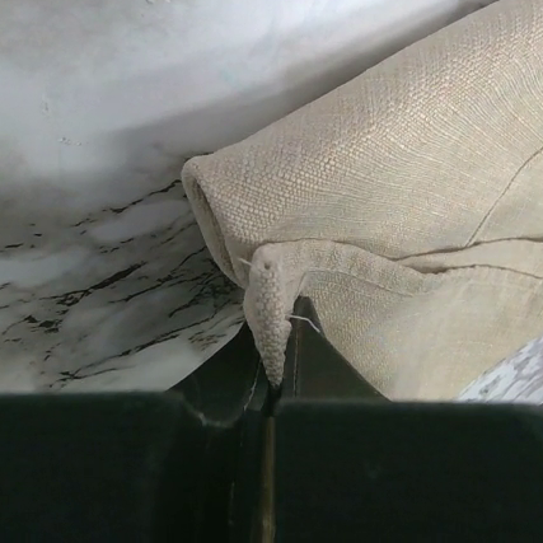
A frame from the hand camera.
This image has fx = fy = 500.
end effector approach distance the coarse-woven beige napkin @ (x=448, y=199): 1.9 inches.
the coarse-woven beige napkin L/R of the jaws: Right.
